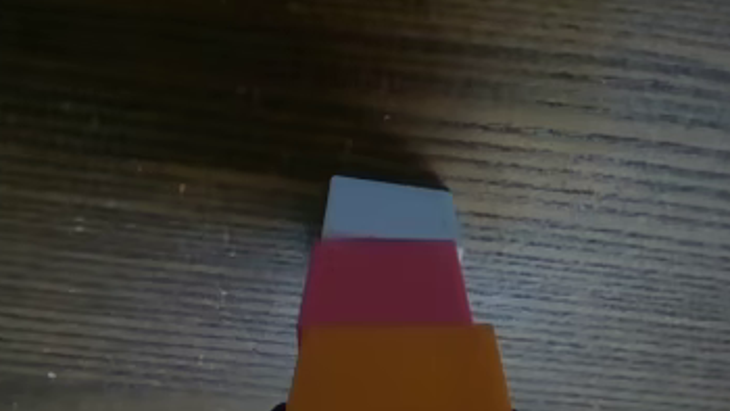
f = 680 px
1. how far behind the point at <345, 339>, depth-wise, is the point at <420, 138>, in cm? Roughly is fine.
5 centimetres
2. please estimate depth for the point at <268, 222>
Answer in cm. Roughly is fine.
15 centimetres
3. Give the depth of the point at <647, 320> relative to the camera. Answer in cm. Roughly is fine.
16 centimetres
4. Along the viewing direction, how far away is the point at <7, 293>, in cm? Roughly is fine.
16 centimetres
5. What's the depth to the point at <238, 257>, in cm? Roughly is fine.
15 centimetres
